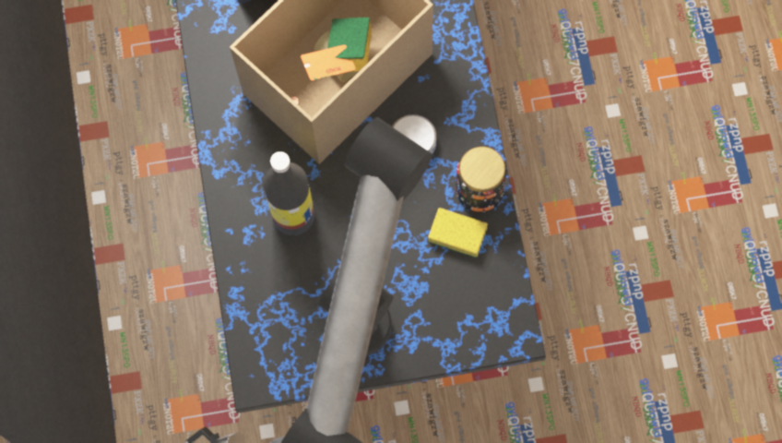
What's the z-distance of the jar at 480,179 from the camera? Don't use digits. Two hundred ninety-one centimetres.
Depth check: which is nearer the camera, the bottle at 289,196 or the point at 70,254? The bottle at 289,196.
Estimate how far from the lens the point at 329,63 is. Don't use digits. Two hundred ninety-eight centimetres.
